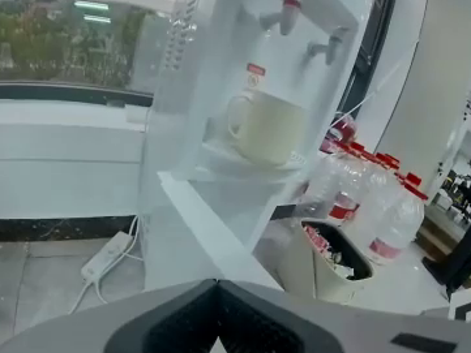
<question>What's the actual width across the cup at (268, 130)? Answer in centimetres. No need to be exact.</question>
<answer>In reality, the cup at (268, 130) is 11 centimeters wide.</answer>
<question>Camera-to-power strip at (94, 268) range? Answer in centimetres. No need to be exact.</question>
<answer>The power strip at (94, 268) has a depth from the camera of 48 centimeters.</answer>
